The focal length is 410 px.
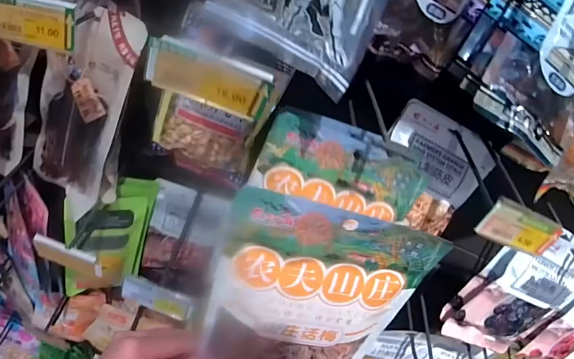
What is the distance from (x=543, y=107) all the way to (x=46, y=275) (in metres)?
0.715

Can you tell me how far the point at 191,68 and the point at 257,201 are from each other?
0.335ft

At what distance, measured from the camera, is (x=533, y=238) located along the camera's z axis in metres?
0.325

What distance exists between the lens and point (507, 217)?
31.2 cm

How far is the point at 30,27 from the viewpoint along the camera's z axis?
0.813 feet

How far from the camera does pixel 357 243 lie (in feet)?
0.903

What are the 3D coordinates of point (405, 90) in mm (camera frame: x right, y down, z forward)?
(158, -117, 508)

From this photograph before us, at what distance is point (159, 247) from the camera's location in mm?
702

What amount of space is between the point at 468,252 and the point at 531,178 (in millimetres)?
287

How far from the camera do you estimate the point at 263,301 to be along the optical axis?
11.55 inches

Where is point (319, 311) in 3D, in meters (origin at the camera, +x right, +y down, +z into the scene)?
(0.027, 0.101, 0.301)

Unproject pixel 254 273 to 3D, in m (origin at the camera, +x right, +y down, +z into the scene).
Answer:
(-0.022, 0.067, 0.281)

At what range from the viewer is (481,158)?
52.7 cm

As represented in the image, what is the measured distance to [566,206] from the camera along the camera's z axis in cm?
47.7

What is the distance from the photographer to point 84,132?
42.2cm
